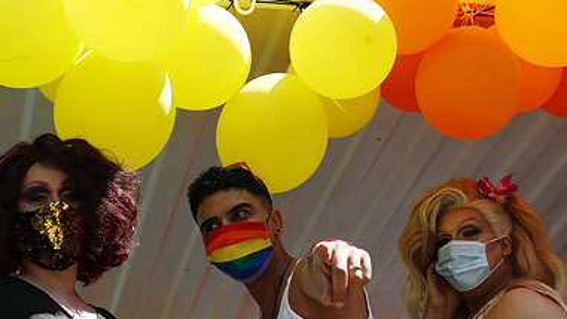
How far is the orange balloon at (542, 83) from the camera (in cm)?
411.3
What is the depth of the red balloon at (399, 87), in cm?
415.6
